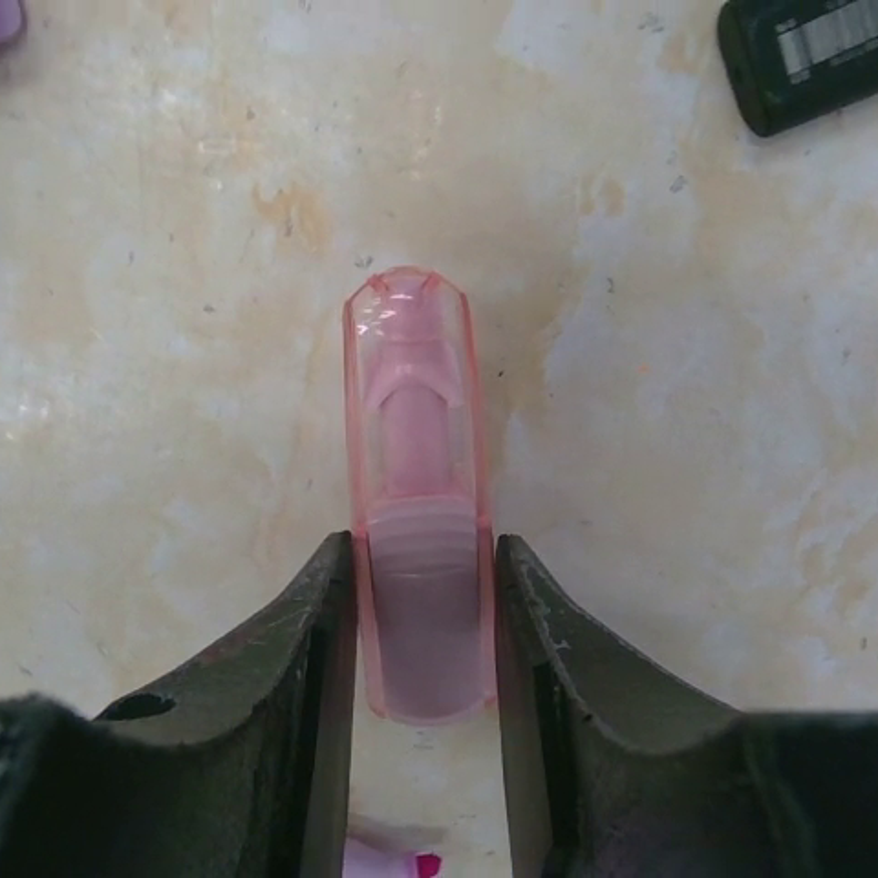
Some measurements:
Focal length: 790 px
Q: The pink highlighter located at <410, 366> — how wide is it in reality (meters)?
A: 0.023
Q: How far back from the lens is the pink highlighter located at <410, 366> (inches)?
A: 4.9
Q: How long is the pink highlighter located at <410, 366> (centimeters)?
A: 8.1
